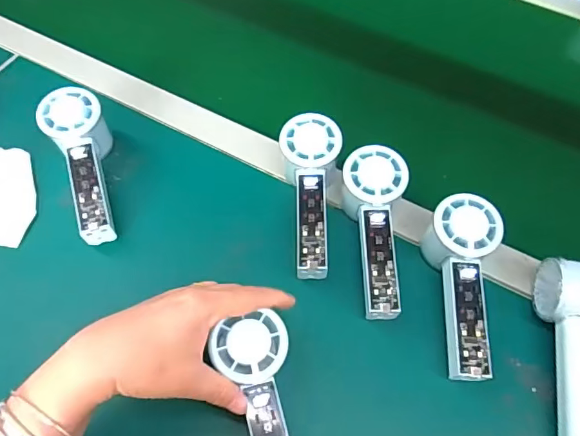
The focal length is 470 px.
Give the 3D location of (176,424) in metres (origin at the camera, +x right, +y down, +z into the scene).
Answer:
(-0.087, 0.157, 0.360)

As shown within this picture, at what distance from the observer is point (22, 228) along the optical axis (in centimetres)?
45.2

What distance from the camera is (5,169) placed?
482 millimetres

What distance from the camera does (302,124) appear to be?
0.449 meters

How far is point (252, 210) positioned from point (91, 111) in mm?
183

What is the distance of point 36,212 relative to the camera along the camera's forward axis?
46.4 cm

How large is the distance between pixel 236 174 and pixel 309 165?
90 mm

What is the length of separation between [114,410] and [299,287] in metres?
0.181

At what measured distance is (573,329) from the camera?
38.3cm

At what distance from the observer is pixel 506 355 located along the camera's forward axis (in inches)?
16.01

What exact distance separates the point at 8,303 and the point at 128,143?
0.194 metres

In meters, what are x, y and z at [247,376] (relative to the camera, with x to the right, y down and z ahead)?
(-0.031, 0.114, 0.338)

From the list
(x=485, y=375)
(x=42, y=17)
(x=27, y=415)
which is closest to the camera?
(x=27, y=415)

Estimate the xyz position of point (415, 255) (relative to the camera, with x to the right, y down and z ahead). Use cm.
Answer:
(11.8, 3.5, 44.6)

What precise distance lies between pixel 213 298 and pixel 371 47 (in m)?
0.405

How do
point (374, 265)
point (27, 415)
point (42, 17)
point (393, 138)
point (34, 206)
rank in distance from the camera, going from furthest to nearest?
point (42, 17) → point (393, 138) → point (34, 206) → point (374, 265) → point (27, 415)

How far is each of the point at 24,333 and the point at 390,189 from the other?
0.353 m

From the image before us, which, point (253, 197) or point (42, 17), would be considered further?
point (42, 17)

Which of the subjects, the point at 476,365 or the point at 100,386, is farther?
the point at 476,365

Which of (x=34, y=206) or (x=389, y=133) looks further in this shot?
(x=389, y=133)

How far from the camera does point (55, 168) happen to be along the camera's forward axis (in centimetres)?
48.8

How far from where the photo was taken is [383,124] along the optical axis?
0.606 metres

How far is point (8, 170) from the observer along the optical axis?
0.481 metres
